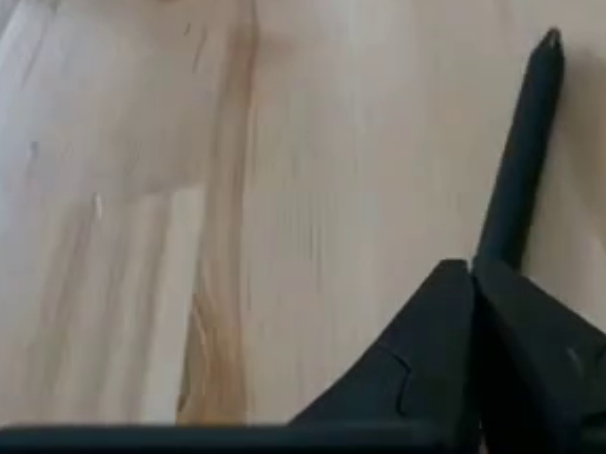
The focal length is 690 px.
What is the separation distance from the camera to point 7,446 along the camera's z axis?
39mm

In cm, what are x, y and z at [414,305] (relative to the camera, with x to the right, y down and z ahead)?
(1.4, 1.0, 8.6)

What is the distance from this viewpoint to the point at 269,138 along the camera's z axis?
19.4 centimetres

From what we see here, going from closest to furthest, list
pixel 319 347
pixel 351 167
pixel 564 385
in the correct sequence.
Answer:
pixel 564 385
pixel 319 347
pixel 351 167

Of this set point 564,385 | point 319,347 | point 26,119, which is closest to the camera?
point 564,385

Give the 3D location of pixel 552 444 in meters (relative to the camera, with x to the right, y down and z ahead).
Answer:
(0.024, 0.021, 0.064)

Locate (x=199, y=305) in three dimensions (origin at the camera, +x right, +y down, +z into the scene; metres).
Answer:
(-0.023, 0.018, 0.167)

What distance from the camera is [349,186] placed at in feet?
0.577

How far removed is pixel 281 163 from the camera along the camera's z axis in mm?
187

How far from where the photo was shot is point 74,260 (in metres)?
0.187

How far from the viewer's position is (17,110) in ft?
0.767

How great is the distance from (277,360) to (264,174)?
0.055 meters

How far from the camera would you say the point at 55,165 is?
0.212m

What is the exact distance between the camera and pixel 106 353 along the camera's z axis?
0.546ft

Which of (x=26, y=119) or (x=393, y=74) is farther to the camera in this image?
(x=26, y=119)

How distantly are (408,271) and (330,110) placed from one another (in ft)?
0.198

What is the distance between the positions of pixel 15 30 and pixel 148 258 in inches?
5.30

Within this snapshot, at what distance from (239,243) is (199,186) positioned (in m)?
0.025

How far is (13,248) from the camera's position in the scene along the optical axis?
0.643 ft

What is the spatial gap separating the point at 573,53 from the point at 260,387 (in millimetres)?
122

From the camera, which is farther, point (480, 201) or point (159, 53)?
point (159, 53)

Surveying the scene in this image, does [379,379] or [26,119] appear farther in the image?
[26,119]

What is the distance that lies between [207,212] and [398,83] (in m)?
0.064
